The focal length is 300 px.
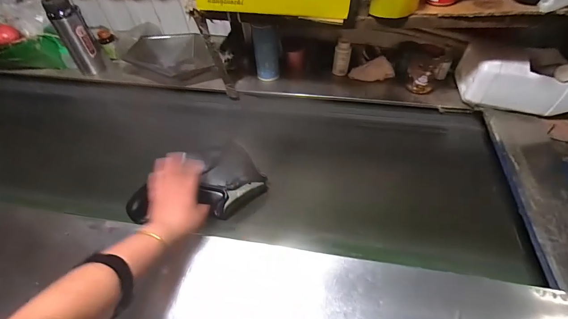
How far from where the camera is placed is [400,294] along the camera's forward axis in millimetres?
517

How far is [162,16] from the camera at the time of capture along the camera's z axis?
3.409 ft

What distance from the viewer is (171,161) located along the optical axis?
577mm

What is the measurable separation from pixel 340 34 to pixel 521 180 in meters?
0.638

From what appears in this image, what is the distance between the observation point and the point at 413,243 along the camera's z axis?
778mm

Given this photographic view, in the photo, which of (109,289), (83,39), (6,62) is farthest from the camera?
(6,62)

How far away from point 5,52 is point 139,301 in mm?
1023

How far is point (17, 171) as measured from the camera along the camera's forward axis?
1.393 metres

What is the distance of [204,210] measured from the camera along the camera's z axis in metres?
0.564

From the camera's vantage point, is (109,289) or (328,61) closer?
(109,289)

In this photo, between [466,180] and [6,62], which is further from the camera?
[6,62]

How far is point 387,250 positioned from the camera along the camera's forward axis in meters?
0.809

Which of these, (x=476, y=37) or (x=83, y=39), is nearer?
(x=476, y=37)

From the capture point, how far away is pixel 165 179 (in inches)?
22.00

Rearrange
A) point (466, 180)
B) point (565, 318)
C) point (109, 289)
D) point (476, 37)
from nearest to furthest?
point (109, 289) → point (565, 318) → point (466, 180) → point (476, 37)

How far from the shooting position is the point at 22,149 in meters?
1.414

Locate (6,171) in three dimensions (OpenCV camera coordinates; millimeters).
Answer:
(-1272, 56, 1382)

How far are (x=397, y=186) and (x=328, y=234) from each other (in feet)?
0.776

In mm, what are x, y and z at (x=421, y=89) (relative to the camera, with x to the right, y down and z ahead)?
(405, -206, 886)

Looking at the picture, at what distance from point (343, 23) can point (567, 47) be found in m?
0.729

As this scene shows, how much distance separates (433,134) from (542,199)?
273 mm

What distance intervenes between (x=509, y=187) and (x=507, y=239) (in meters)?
0.112

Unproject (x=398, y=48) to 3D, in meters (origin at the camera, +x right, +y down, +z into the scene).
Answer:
(0.342, -0.331, 0.896)
